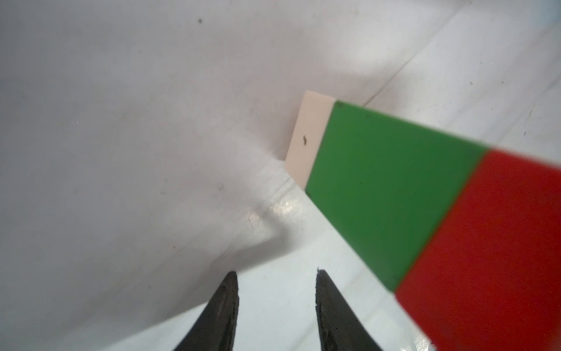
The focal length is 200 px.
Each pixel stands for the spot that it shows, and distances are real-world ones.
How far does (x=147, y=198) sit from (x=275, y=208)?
0.051 meters

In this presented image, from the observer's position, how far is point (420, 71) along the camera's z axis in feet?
0.351

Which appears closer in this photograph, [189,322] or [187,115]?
[187,115]

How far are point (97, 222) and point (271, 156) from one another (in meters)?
0.065

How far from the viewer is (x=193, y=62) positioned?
0.065 m

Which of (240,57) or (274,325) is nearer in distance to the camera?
(240,57)

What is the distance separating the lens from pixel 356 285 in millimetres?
140

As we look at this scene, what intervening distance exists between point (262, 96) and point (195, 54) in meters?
0.026

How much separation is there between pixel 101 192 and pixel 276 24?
81 mm

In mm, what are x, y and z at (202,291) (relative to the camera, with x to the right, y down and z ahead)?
(-35, 51, 90)

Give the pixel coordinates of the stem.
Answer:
(389, 187)

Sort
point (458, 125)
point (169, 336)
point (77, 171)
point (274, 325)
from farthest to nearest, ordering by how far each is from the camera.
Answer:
point (458, 125) → point (274, 325) → point (169, 336) → point (77, 171)

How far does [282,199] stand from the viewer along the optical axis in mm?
94

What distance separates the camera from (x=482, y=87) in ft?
0.449

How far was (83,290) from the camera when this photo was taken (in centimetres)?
7.0

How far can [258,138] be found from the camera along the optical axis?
81 mm

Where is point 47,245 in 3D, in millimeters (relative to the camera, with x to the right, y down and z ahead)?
(-73, 22, 62)

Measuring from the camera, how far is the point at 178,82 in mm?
65
